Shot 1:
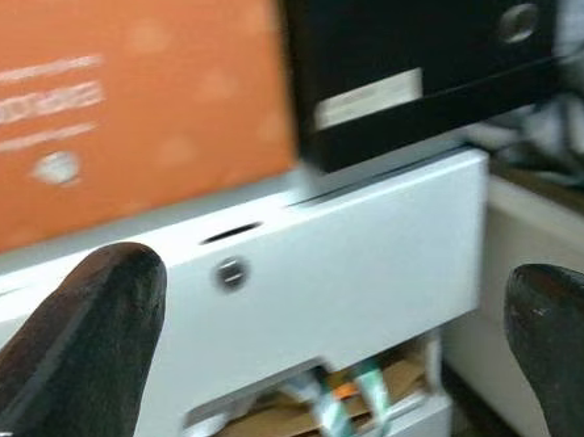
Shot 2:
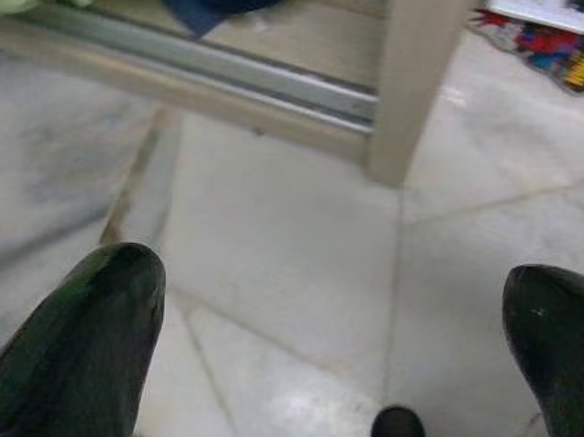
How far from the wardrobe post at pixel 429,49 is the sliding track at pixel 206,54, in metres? 0.304 metres
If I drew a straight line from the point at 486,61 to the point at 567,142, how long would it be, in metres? 0.145 metres
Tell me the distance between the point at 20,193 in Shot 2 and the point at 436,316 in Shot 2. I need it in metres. 0.580 metres
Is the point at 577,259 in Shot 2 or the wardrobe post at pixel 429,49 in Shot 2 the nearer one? the wardrobe post at pixel 429,49 in Shot 2
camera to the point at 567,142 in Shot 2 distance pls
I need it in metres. 0.665 metres
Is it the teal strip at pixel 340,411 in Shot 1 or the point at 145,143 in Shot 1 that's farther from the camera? the teal strip at pixel 340,411 in Shot 1
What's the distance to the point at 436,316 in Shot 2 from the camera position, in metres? 0.643 metres
